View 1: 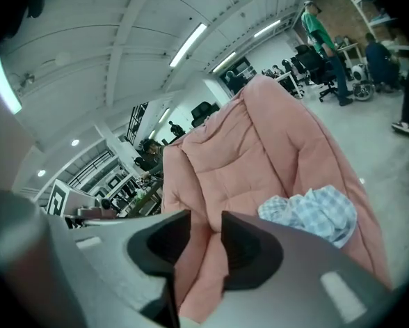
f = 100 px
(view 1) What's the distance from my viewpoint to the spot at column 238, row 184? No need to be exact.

0.4 metres.

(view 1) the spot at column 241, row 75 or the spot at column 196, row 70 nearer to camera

The spot at column 196, row 70.

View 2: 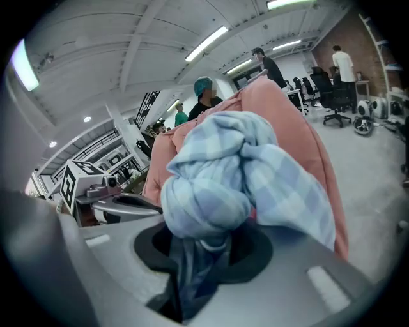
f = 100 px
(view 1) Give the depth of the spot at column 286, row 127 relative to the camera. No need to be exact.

0.2 metres.

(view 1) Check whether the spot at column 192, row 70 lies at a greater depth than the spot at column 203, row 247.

Yes.

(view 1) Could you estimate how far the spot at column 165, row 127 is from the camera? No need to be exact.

4.7 metres.

